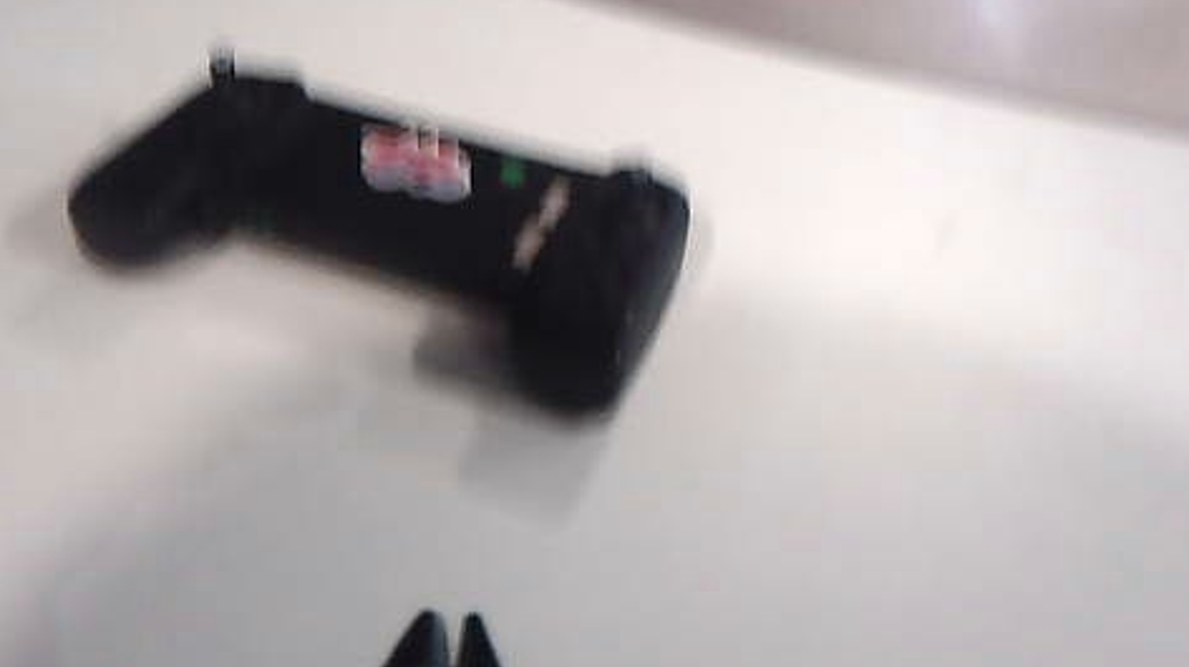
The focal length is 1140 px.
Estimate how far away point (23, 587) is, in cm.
33.1
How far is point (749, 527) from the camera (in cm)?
35.6
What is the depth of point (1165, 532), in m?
0.36
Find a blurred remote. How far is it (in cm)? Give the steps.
Location: (401, 225)
Edges: (130, 136), (663, 313)
Apparent span = √((663 − 130)² + (313 − 136)²) = 562 px
Actual span ≈ 21.5 cm
Distance from the camera = focal length × actual span / apparent span = 1140 × 21.5 / 562 = 43.6 cm
